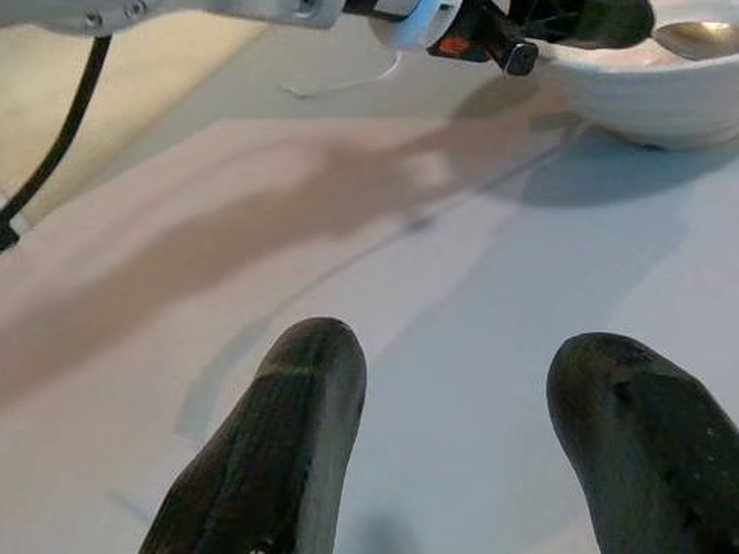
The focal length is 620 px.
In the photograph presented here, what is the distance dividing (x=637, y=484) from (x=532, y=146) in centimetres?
26.1

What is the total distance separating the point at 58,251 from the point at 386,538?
32.1 cm

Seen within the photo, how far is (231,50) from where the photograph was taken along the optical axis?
574 millimetres

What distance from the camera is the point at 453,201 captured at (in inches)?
11.62

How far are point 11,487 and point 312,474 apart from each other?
243 millimetres

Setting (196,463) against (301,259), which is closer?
(196,463)

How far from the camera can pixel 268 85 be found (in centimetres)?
50.2

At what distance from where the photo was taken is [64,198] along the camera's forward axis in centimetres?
46.6

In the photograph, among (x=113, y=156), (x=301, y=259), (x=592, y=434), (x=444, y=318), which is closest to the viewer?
(x=592, y=434)

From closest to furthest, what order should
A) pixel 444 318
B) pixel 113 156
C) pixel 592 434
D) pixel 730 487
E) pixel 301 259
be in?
pixel 730 487 → pixel 592 434 → pixel 444 318 → pixel 301 259 → pixel 113 156

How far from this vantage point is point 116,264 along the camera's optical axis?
37.0cm

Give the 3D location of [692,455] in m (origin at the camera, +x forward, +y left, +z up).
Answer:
(0.061, -0.034, -0.019)

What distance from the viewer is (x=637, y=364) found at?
0.255ft

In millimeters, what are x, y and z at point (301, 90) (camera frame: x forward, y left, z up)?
(468, 49, 137)

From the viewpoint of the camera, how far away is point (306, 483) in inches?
2.46

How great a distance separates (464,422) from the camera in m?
0.197

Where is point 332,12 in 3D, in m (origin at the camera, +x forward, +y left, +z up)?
(0.201, 0.012, 0.084)

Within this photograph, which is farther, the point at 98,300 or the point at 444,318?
the point at 98,300

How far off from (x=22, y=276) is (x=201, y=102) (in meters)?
0.208

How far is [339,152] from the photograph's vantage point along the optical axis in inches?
14.71

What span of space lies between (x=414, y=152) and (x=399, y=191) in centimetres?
3.5

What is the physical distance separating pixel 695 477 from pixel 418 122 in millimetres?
328

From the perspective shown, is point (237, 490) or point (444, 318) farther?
point (444, 318)
